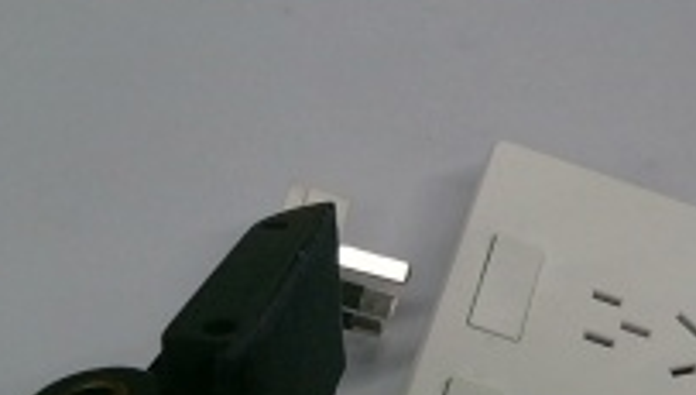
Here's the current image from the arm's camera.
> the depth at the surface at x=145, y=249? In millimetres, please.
Close to 218 mm.
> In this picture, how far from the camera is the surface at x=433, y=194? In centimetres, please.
That's 23.3 cm.
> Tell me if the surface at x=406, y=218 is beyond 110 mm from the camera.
Yes
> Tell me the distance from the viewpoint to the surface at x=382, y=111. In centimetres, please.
About 25.2 cm.
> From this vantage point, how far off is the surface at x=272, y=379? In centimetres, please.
Close to 8.1 cm.
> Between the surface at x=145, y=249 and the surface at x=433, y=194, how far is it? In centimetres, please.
The distance is about 8.4 cm.
